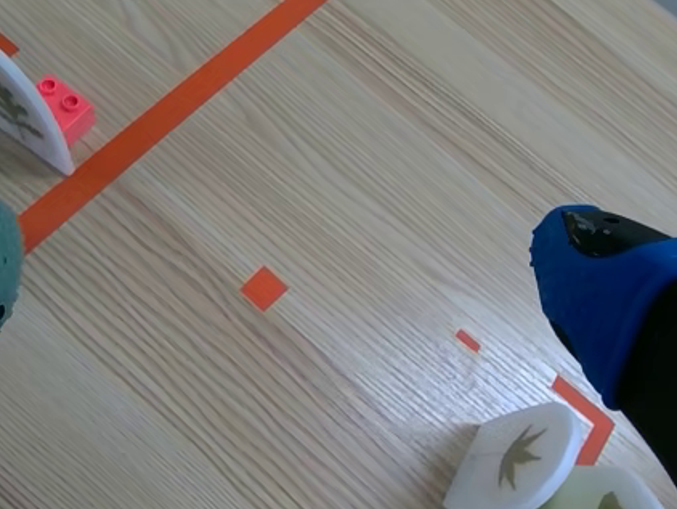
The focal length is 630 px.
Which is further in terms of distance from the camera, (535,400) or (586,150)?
(586,150)

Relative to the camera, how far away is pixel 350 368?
1.170 ft

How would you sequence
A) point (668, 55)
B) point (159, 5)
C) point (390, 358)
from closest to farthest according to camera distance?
point (390, 358), point (159, 5), point (668, 55)

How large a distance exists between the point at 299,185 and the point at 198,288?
8.7cm

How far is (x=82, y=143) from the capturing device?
36.0 cm

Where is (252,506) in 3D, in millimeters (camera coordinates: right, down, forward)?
(-43, 127, 326)

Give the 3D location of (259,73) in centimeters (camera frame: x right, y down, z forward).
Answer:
(-5.1, -11.7, 39.8)

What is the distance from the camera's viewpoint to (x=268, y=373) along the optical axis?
0.346 m

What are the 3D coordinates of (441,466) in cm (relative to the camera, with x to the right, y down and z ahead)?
(5.6, 11.5, 35.2)

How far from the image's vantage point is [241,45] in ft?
1.317

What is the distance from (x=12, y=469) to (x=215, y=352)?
11.1 centimetres

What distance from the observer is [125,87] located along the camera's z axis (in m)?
0.376

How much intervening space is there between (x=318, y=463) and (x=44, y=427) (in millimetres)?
139

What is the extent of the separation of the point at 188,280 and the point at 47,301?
0.074 m

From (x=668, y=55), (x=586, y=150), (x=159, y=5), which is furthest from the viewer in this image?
(x=668, y=55)

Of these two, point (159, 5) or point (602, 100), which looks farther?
point (602, 100)

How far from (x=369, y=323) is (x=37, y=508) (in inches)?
7.51

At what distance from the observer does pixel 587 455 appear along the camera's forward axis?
0.372m

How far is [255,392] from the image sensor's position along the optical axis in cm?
34.2

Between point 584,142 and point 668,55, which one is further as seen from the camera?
point 668,55

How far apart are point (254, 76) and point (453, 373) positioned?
0.221 metres

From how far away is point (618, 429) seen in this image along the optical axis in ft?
1.244

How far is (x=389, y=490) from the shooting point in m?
0.342
